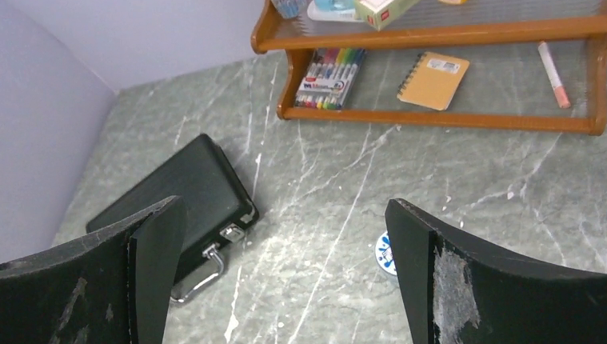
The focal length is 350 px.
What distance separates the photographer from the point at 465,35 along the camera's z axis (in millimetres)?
430

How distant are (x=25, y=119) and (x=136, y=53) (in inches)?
11.36

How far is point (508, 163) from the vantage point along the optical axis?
1.614 ft

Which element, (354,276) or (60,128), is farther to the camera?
(60,128)

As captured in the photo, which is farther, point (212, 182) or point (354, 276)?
point (212, 182)

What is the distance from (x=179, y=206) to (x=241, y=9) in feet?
2.185

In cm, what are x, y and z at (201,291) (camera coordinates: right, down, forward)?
(-16.9, 19.7, 57.4)

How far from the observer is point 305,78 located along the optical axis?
66.8 cm

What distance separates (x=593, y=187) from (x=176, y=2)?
78.1 cm

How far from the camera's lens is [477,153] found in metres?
0.515

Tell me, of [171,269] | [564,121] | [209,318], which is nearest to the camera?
[171,269]

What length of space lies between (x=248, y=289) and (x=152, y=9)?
61.1cm

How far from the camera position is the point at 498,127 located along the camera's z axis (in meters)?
0.504

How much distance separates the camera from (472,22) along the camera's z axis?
1.426 ft

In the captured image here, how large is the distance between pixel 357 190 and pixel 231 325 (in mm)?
282

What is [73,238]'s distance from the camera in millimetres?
749

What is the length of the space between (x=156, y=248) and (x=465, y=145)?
0.510 metres

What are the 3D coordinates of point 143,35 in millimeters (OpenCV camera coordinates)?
(-376, -320, 798)

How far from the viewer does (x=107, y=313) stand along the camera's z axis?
89 millimetres

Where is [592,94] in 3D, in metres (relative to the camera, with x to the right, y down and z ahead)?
(0.391, -0.106, 0.468)

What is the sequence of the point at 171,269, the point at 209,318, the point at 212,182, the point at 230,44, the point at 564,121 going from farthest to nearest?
the point at 230,44 > the point at 212,182 > the point at 209,318 > the point at 564,121 > the point at 171,269

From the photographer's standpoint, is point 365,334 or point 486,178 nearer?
point 365,334

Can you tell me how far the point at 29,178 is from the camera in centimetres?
75.7
